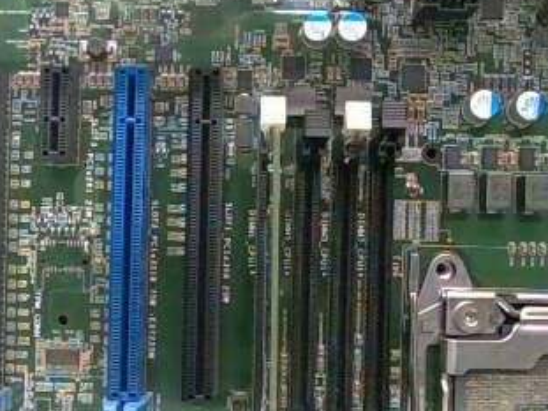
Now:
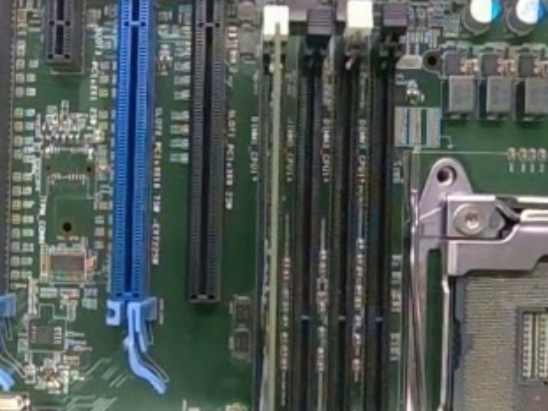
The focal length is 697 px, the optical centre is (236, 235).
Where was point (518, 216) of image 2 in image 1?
[518, 313]
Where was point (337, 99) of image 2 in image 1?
[335, 193]
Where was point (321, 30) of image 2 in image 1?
[319, 132]
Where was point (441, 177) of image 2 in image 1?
[440, 271]
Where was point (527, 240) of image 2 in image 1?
[527, 339]
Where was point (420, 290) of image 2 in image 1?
[418, 386]
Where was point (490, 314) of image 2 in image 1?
out of view
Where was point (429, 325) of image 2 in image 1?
out of view
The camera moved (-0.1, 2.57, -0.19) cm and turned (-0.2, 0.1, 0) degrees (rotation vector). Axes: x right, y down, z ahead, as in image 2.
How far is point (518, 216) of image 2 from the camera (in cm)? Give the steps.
Match in image 1: (518, 313)
Lens distortion: small
Without the rotation = (518, 313) rotated by (0.2, -0.1, 0) degrees = (516, 310)
Disparity in y = 310 - 216 = 94 px
Pixels from centre = 310 - 235 = 75 px
Depth = (focal length · move down - pixels from centre · move ahead) / disparity = (697 · 2.57 - 75 · (-0.19)) / 94 = (1791.29 - (-14.25)) / 94 = 1805.54 / 94 = 19.2 cm
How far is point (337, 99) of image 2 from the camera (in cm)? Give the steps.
Match in image 1: (335, 193)
Lens distortion: small
Without the rotation = (335, 193) rotated by (0.2, -0.1, 0) degrees = (334, 191)
Disparity in y = 191 - 99 = 92 px
Pixels from centre = 191 - 235 = -44 px
Depth = (focal length · move down - pixels from centre · move ahead) / disparity = (697 · 2.57 - (-44) · (-0.19)) / 92 = (1791.29 - 8.36) / 92 = 1782.93 / 92 = 19.4 cm
